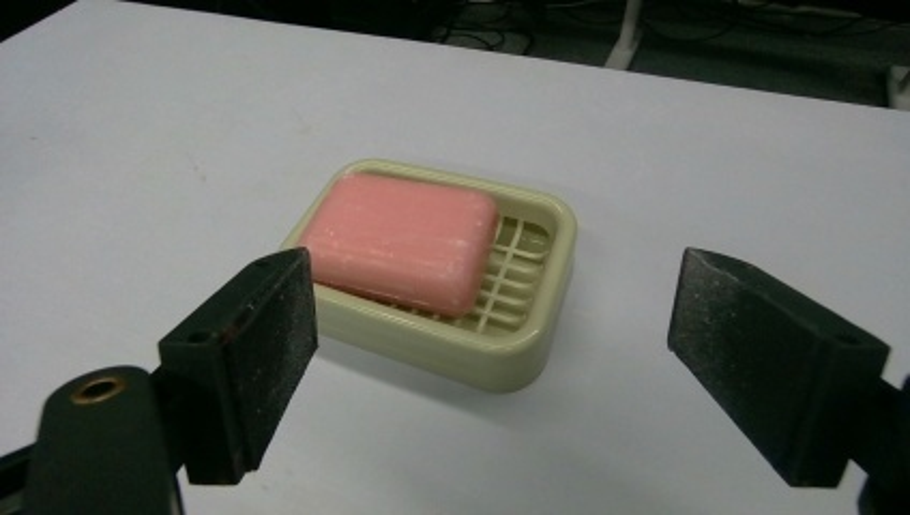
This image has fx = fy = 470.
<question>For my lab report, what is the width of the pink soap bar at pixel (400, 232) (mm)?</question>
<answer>roughly 53 millimetres</answer>
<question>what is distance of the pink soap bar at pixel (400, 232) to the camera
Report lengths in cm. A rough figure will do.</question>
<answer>19 centimetres or so.</answer>
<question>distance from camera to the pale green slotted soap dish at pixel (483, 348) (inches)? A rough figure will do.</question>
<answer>The pale green slotted soap dish at pixel (483, 348) sits about 7 inches away.</answer>
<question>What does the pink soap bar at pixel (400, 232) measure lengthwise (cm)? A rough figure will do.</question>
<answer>I make the pink soap bar at pixel (400, 232) about 8 centimetres.</answer>
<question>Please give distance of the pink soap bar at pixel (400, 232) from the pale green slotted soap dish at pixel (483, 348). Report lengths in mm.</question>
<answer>Around 58 millimetres.</answer>
